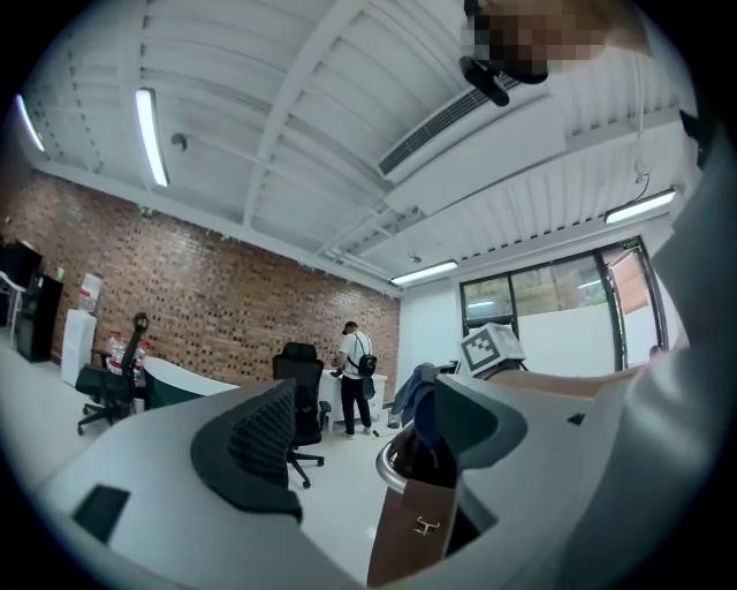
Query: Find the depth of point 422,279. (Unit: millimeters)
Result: 3737 millimeters
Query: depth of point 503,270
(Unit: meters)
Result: 2.702 meters
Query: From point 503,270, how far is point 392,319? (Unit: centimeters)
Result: 252.2 centimeters
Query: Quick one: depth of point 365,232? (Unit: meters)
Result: 2.618 meters
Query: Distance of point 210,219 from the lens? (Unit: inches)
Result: 74.5 inches
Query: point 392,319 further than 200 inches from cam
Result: No
